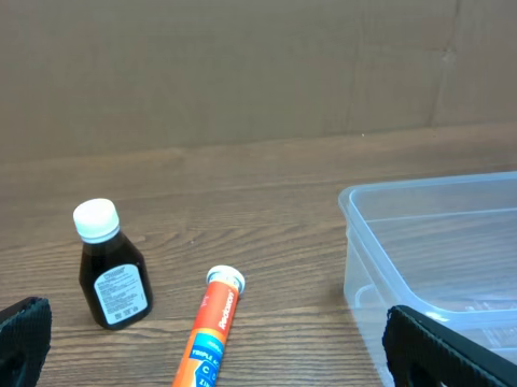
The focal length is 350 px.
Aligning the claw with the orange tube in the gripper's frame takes 7 mm left and 130 mm down.
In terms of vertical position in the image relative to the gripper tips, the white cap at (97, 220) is further up.
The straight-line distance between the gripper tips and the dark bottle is 190 mm.
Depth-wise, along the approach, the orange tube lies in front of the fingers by 97 mm.
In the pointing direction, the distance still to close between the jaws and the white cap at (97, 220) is 147 mm.
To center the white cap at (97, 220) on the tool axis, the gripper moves 85 mm left and 55 mm down.
